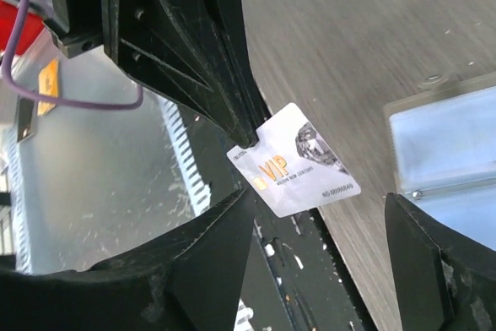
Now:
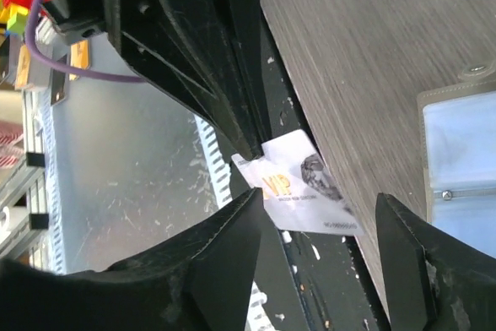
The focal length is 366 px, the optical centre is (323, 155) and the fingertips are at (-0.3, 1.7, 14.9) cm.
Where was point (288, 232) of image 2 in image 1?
[270, 245]
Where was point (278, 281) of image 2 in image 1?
[263, 294]
